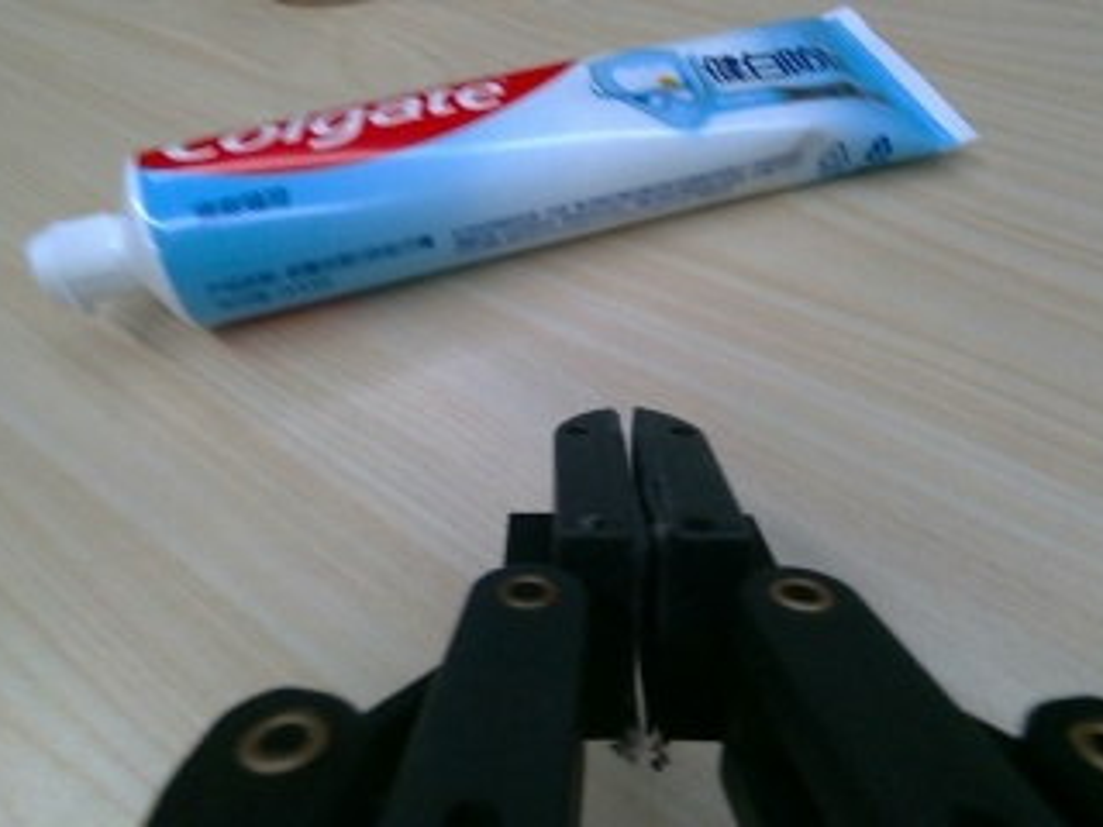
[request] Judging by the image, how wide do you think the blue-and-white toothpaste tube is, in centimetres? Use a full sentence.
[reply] A gripper closing on the blue-and-white toothpaste tube needs an opening of about 3.7 cm.
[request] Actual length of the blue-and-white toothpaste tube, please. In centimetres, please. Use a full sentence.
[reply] Judging from the image, the blue-and-white toothpaste tube is about 20.3 cm long.
